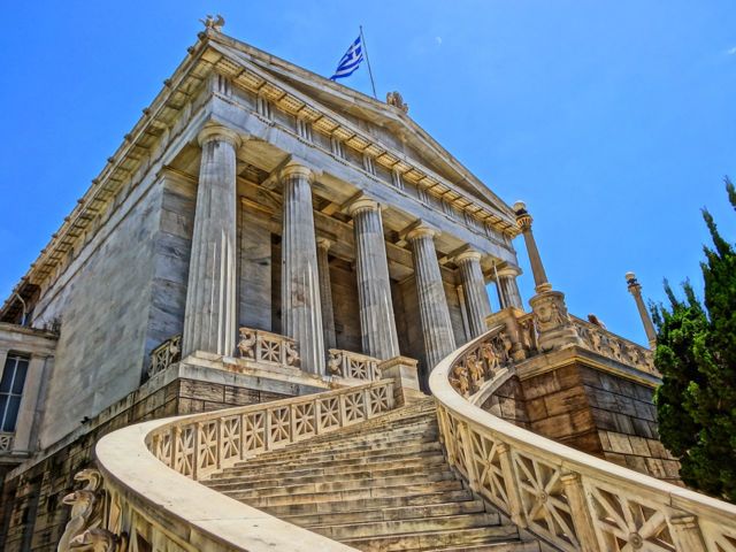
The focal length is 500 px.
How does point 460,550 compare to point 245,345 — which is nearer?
point 460,550

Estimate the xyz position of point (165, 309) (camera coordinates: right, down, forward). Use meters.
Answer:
(-5.62, 0.94, 13.87)

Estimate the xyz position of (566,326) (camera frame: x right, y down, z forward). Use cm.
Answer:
(360, 91, 907)

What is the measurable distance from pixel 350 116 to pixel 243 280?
323 inches

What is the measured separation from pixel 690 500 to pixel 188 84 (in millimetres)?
16374

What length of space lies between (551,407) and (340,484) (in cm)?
428

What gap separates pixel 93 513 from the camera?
3977 millimetres

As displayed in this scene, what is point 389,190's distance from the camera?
19.1 metres

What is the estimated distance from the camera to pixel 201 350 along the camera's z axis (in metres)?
11.0

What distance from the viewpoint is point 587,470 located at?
12.1 feet

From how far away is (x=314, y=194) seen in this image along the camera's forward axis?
18656mm

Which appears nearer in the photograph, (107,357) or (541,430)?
(541,430)

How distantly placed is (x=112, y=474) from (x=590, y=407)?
686cm

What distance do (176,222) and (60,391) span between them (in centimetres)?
763

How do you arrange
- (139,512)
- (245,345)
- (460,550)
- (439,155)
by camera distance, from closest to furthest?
(139,512), (460,550), (245,345), (439,155)

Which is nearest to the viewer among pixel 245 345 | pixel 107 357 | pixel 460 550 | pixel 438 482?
pixel 460 550

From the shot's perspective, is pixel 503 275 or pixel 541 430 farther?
pixel 503 275

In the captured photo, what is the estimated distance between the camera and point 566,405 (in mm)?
8227

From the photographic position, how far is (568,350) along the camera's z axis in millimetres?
8359

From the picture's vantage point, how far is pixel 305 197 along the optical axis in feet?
51.1

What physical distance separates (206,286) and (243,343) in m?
1.61

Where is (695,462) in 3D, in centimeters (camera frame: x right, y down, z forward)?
(521, 297, 796)

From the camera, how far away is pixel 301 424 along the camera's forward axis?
32.1 ft
